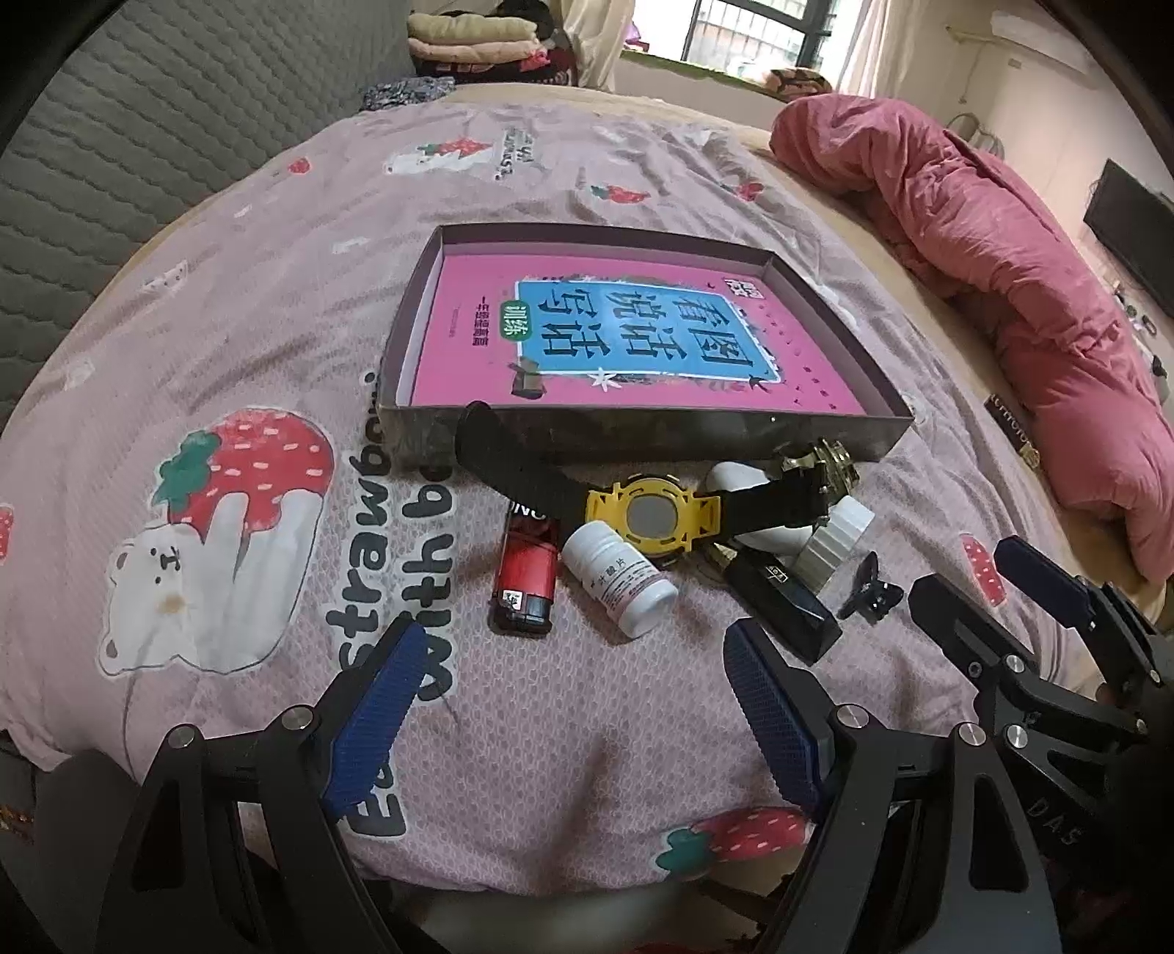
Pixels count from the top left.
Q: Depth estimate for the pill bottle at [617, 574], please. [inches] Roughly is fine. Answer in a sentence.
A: The pill bottle at [617, 574] appears at a camera distance of 7 inches.
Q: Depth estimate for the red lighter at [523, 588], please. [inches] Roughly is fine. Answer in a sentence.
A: The red lighter at [523, 588] appears at a camera distance of 7 inches.
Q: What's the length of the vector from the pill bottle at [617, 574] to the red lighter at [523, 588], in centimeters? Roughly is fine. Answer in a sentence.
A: A string stretched from the pill bottle at [617, 574] to the red lighter at [523, 588] would measure 4 centimeters.
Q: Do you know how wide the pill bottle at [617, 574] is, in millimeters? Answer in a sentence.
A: Measured across, the pill bottle at [617, 574] comes to 25 millimeters.
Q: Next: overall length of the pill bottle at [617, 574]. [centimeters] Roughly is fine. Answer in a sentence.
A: Measured end to end, the pill bottle at [617, 574] is approximately 5 centimeters.
